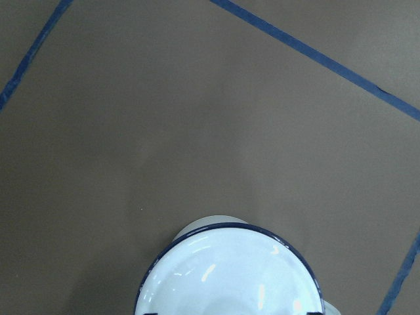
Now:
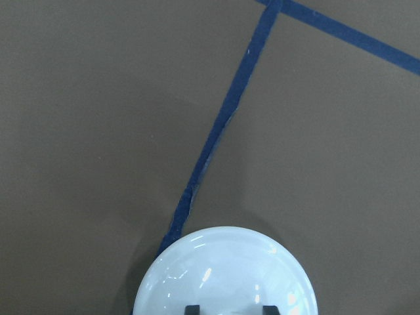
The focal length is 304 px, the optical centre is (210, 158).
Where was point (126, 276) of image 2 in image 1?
out of view
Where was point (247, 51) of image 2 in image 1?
out of view
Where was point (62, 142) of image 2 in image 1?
out of view
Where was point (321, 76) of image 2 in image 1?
out of view
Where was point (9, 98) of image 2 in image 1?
out of view
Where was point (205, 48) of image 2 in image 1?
out of view
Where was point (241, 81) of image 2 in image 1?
out of view
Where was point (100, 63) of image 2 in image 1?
out of view
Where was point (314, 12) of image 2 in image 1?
out of view
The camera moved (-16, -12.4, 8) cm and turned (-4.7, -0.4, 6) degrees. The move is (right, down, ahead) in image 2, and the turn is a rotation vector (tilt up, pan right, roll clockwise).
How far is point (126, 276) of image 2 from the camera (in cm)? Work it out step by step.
In image 1: out of view, so can't triangulate
Depth ≈ 19.8 cm
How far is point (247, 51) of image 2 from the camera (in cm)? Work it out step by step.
In image 1: out of view, so can't triangulate
Depth ≈ 19.8 cm
